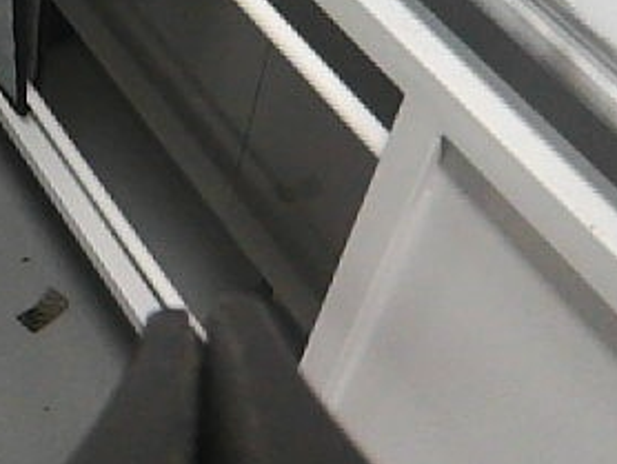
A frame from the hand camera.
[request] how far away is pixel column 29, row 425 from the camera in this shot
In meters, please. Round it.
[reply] Somewhere near 1.11 m.
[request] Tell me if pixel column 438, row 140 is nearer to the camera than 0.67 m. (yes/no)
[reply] yes
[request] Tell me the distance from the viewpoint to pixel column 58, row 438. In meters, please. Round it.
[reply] Maybe 1.10 m.
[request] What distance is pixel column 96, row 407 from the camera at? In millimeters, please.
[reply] Close to 1132 mm.
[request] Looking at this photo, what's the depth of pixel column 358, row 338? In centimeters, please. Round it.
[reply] It's about 49 cm away.
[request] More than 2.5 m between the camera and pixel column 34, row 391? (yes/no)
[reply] no
